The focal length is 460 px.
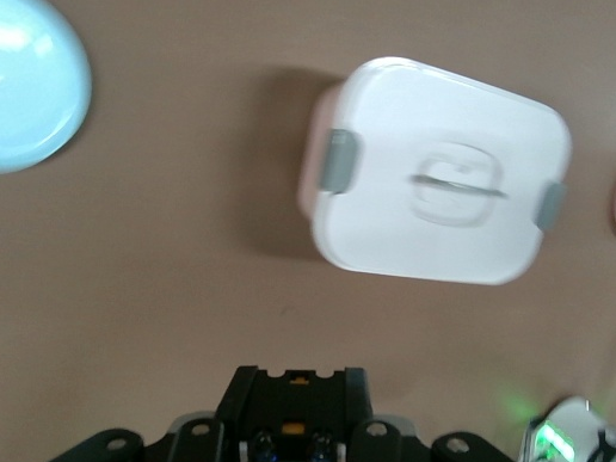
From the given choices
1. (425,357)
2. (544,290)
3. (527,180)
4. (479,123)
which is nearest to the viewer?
(479,123)

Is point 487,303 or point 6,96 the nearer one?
point 6,96

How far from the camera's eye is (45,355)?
23.49 inches

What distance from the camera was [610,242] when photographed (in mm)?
893

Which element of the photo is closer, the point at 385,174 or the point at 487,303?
the point at 385,174

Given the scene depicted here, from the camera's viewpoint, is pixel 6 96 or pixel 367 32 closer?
pixel 6 96

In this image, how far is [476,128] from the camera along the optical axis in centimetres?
53.1

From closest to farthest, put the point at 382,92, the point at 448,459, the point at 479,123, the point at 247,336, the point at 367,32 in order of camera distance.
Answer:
the point at 448,459 < the point at 382,92 < the point at 479,123 < the point at 367,32 < the point at 247,336

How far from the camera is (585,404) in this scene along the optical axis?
0.99 meters

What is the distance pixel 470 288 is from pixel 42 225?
25.83 inches

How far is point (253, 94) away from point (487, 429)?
31.45 inches

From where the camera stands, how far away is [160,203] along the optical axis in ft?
1.94

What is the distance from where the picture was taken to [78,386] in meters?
0.62

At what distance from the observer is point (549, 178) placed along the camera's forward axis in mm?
586

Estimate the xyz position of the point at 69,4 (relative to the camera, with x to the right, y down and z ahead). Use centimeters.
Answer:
(-25.3, -24.2, 50.2)

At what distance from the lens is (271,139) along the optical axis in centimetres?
61.4

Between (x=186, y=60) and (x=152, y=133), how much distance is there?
0.314 feet

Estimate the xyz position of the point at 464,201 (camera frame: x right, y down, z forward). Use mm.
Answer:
(190, -36, 552)

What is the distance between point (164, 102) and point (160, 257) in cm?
19.6

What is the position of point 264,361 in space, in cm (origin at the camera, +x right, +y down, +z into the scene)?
(-6.6, 19.8, 70.5)

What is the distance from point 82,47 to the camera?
0.52 m

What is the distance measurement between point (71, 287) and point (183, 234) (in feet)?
0.49

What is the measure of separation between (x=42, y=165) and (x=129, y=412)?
355 millimetres
